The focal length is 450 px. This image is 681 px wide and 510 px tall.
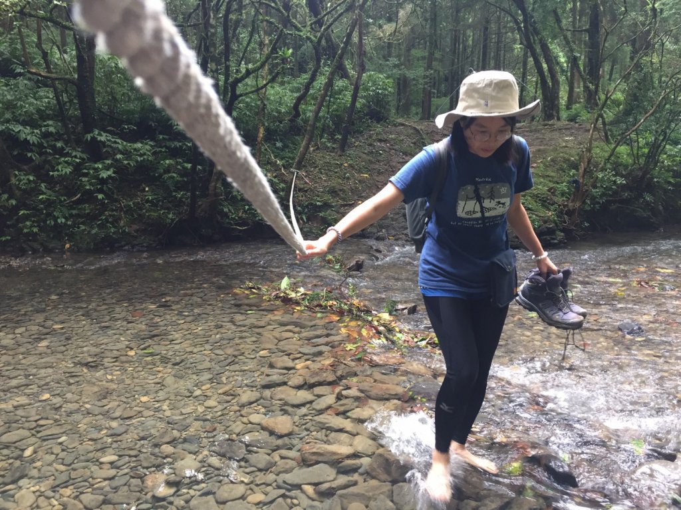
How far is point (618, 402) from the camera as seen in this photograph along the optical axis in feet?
11.8

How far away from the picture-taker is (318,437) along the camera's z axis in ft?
9.63

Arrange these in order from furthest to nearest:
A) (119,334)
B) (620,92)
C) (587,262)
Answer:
(620,92), (587,262), (119,334)

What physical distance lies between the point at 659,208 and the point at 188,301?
10687 millimetres

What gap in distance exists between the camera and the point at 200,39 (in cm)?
780

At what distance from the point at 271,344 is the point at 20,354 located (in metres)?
2.32

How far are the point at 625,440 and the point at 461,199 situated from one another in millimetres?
2245

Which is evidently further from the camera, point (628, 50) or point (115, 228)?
point (628, 50)

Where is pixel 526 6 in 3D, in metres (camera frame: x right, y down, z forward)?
(5.88, -7.85, 14.12)

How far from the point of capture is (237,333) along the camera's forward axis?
4594 mm

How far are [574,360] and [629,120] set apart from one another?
26.2ft

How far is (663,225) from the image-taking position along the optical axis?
411 inches

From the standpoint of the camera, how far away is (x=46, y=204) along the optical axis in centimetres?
804

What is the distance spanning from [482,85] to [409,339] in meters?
3.07

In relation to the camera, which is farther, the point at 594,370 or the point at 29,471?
the point at 594,370

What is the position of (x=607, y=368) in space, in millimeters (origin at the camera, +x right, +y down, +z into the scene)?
(2505, 1067, 4188)

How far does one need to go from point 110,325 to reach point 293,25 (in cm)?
648

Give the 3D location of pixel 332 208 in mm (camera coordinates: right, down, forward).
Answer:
(-192, -1075, 10305)

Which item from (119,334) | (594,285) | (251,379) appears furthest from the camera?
(594,285)

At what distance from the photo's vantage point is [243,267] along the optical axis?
24.1 feet

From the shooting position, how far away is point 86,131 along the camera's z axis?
883 centimetres

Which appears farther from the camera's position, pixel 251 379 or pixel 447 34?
pixel 447 34

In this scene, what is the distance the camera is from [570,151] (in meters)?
11.8
